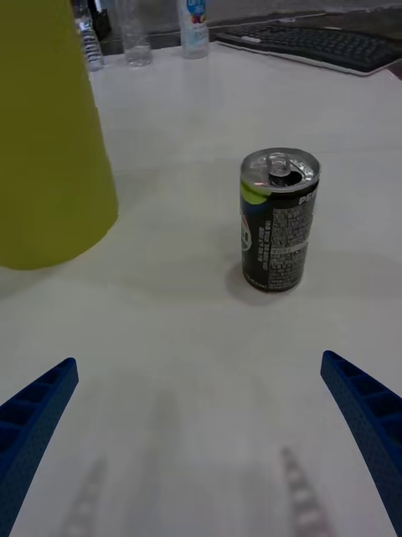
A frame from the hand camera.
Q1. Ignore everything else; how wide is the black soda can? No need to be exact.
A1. About 5 cm.

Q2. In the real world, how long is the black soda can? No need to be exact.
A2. About 11 cm.

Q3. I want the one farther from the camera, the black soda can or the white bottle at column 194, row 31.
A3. The white bottle.

